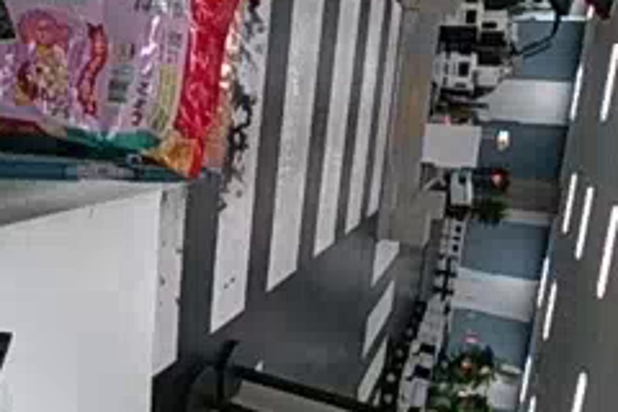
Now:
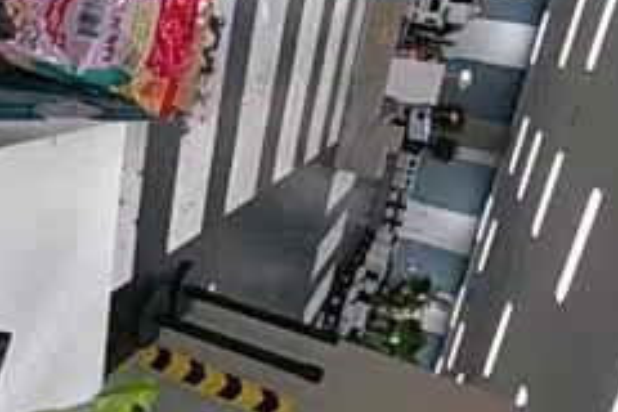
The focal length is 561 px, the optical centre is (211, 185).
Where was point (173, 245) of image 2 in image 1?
[216, 324]
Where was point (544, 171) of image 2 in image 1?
[601, 227]
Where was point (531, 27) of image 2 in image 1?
[566, 83]
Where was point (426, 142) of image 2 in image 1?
[470, 206]
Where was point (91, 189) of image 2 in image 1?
[128, 259]
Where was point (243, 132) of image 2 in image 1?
[281, 205]
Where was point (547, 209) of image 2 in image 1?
[610, 268]
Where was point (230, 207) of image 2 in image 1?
[272, 282]
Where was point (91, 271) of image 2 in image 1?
[131, 344]
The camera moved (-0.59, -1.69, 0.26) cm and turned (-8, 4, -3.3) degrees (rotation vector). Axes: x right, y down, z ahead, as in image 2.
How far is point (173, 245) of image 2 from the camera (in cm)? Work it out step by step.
Match in image 1: (216, 324)
Lens distortion: small
Corrected for the turn = (216, 324) rotated by (8, -4, 3.3) degrees = (171, 242)
Parallax in y = 242 - 245 = -3 px, too small to triangulate
Depth by eye ≈ 287.2 cm
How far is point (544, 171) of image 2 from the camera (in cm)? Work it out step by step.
Match in image 1: (601, 227)
Lens distortion: small
Corrected for the turn = (601, 227) rotated by (8, -4, 3.3) degrees = (544, 169)
Parallax in y = 169 - 171 = -2 px, too small to triangulate
Depth by eye ≈ 850.5 cm
